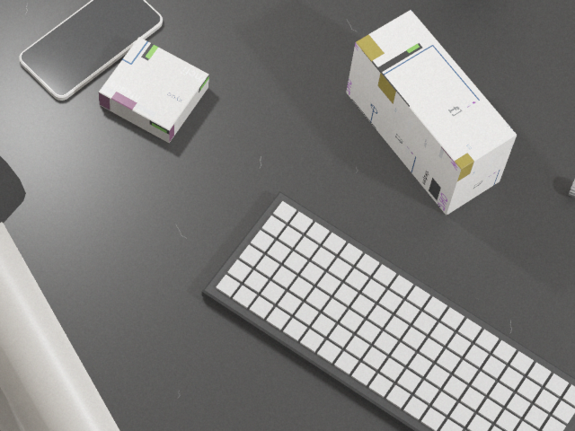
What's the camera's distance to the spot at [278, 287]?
169 centimeters from the camera.
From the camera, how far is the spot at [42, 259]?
It's roughly 171 centimeters from the lens.
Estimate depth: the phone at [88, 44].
It's about 181 centimeters away.
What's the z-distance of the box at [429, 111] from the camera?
The camera is 169 centimeters from the box at [429, 111].
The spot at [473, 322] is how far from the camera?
I'd say 169 centimeters.
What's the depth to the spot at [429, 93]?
170 centimeters.
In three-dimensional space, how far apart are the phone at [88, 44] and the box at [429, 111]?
Roughly 36 centimeters in a straight line.
